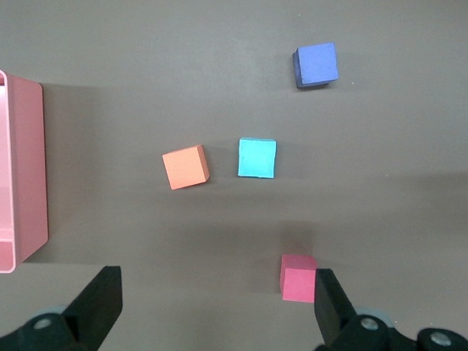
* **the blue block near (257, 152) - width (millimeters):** 58
